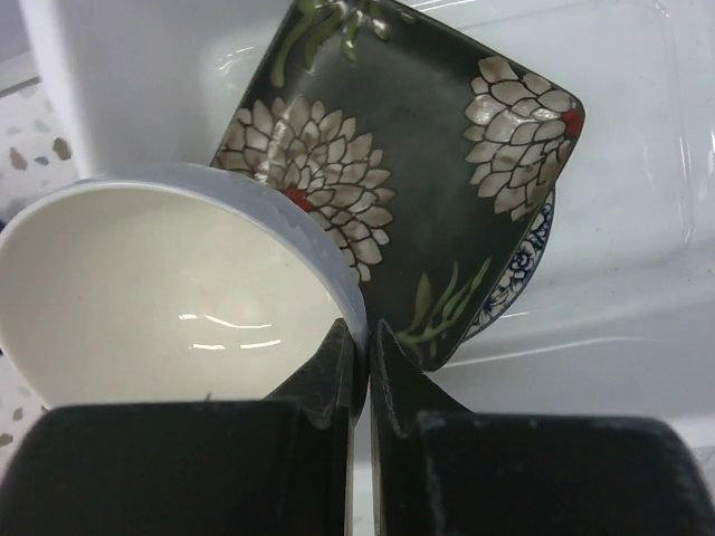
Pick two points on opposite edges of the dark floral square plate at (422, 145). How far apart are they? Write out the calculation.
Physical size ~ 20.5 cm
Opposite edges: (245, 96), (533, 249)
Apparent size = sqrt((533 - 245)**2 + (249 - 96)**2) = 326 px
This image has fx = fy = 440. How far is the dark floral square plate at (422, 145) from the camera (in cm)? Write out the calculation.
Distance from the camera = focal length * physical size / apparent size = 440 * 20.5 / 326 = 27.7 cm
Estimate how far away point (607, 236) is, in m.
0.331
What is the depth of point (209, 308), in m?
0.181
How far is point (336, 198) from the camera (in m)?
0.289
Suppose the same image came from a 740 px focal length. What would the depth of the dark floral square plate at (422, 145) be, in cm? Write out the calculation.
Distance from the camera = focal length * physical size / apparent size = 740 * 20.5 / 326 = 46.5 cm
